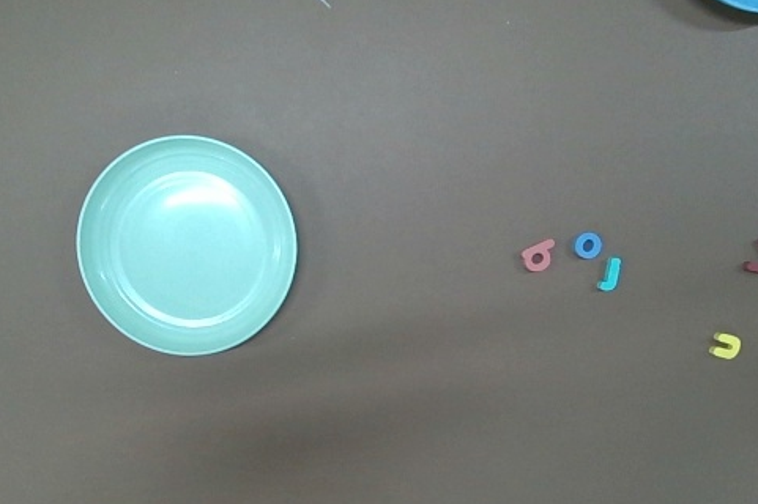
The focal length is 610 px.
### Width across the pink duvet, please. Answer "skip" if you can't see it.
skip

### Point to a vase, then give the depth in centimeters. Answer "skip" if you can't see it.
skip

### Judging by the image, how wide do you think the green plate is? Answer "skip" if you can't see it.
Probably around 19.8cm.

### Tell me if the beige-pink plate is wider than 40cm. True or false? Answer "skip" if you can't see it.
skip

